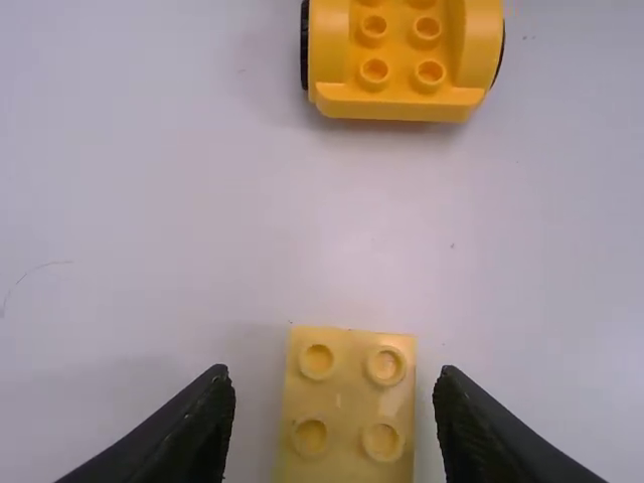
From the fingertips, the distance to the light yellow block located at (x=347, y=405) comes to 0.005 m.
